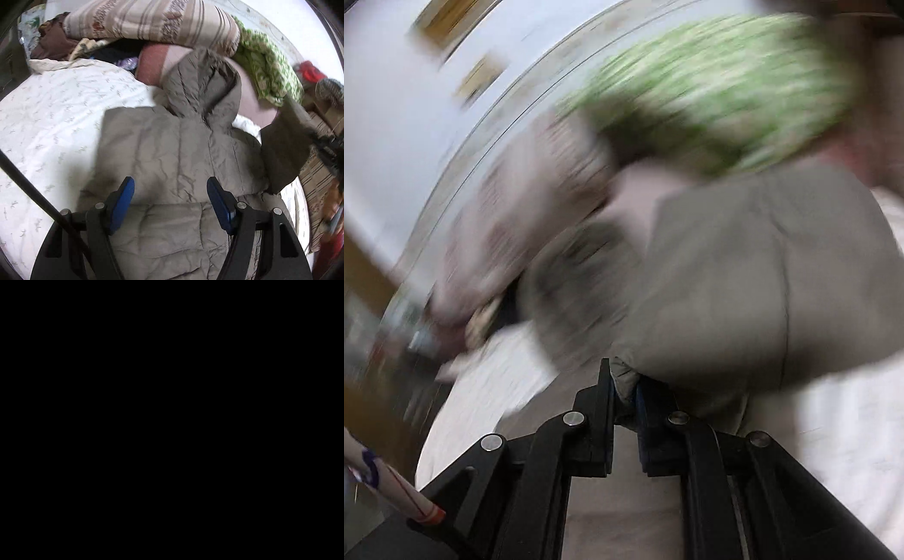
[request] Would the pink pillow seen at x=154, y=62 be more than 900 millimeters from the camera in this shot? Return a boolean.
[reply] false
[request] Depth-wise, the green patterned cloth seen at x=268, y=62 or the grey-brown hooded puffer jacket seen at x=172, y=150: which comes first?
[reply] the grey-brown hooded puffer jacket
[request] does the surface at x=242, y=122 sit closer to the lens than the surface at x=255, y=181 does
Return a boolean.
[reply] false
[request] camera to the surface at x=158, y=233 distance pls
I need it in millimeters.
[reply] roughly 160 millimeters
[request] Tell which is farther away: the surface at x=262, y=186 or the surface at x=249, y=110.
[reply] the surface at x=249, y=110
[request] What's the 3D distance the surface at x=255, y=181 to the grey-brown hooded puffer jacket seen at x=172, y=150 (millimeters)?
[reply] roughly 219 millimeters
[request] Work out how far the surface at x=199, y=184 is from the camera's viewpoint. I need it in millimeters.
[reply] roughly 239 millimeters
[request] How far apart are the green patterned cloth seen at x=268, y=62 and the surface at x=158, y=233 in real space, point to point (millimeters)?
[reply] roughly 675 millimeters
